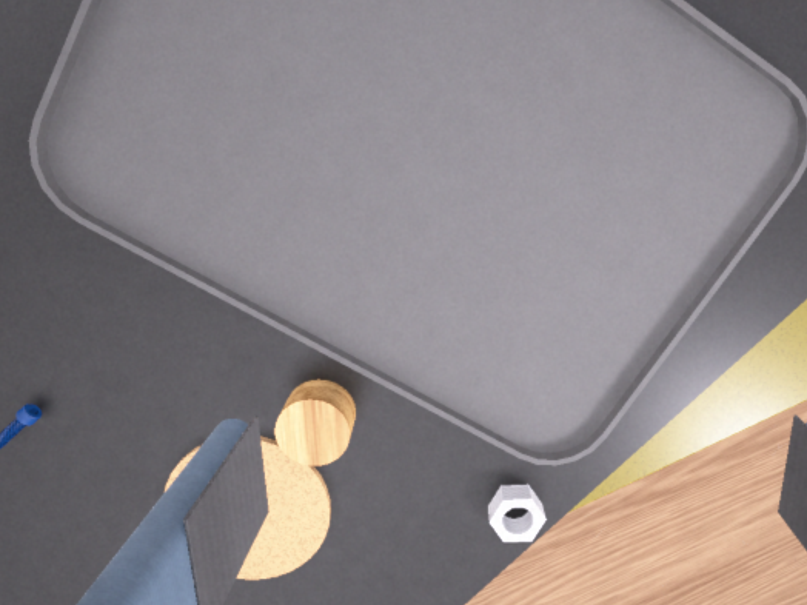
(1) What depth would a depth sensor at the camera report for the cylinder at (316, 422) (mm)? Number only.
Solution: 302
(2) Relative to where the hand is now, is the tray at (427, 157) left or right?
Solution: left
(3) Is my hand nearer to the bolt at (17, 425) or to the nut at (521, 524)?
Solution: nut
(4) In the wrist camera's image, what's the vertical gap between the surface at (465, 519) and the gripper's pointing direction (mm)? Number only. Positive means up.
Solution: -148
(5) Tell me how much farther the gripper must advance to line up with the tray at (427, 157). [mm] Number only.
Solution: 181
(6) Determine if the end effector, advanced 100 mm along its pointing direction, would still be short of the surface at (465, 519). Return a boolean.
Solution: true
